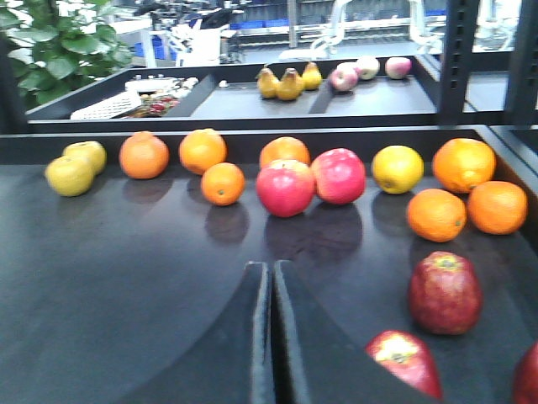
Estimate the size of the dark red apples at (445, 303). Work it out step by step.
Actual span ≈ 8.3 cm
Edge pixels: (445, 252), (445, 334)
Span in the image = 334 - 252 = 82 px
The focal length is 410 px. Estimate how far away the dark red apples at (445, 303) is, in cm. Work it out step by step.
Distance = focal length × actual span / span in the image = 410 × 8.3 / 82 = 41.5 cm
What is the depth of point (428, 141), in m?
0.84
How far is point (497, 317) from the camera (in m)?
0.46
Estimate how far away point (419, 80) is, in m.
1.44
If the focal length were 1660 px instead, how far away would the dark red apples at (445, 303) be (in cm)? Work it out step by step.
Distance = focal length × actual span / span in the image = 1660 × 8.3 / 82 = 168.0 cm
